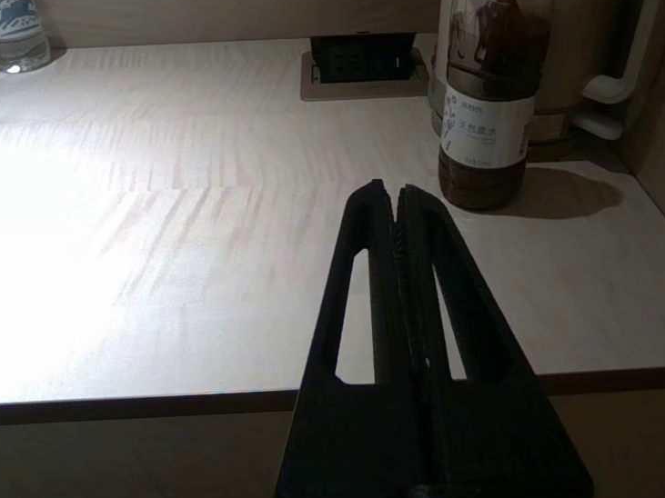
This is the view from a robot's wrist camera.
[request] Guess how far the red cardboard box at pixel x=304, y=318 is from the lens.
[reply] No red cardboard box in view, so I can't say.
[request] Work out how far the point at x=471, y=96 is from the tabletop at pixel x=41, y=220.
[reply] Somewhere around 326 millimeters.
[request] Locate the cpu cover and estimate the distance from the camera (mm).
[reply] This photo doesn't show any cpu cover.
